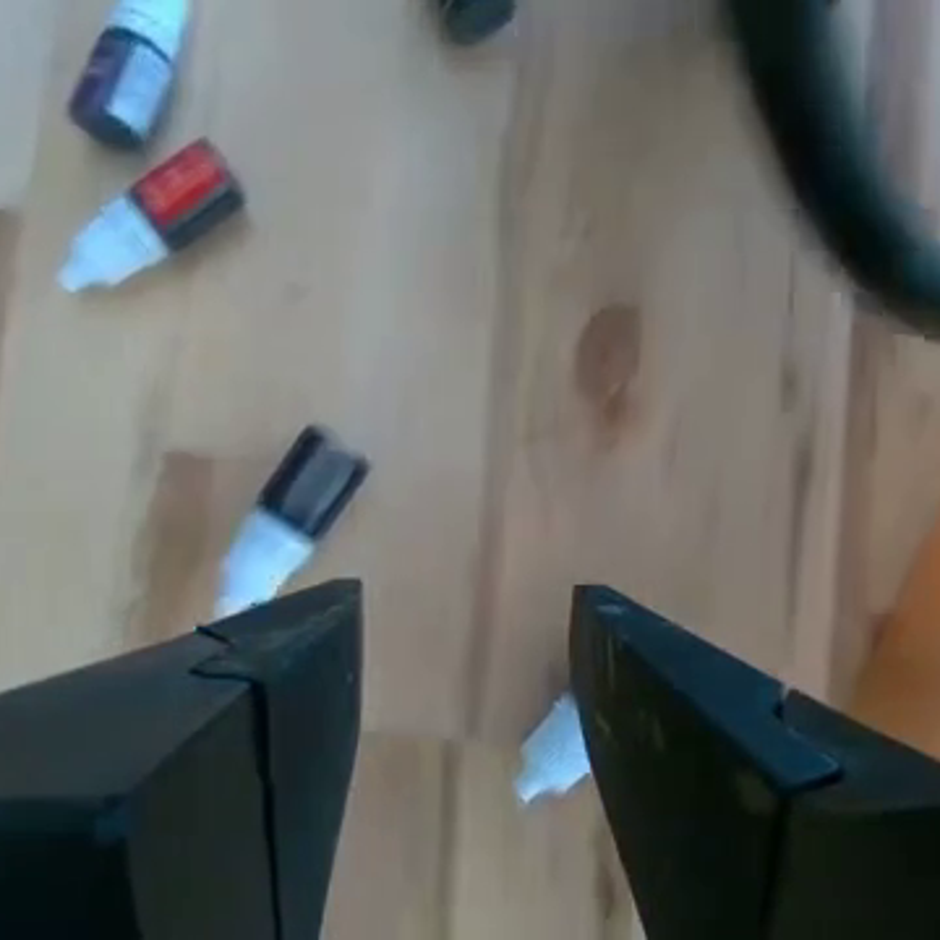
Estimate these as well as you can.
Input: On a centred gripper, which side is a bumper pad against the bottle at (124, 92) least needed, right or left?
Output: right
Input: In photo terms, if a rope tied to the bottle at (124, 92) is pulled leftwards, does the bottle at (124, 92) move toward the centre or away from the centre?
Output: away from the centre
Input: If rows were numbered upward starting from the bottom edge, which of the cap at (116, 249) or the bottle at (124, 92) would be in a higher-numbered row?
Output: the bottle
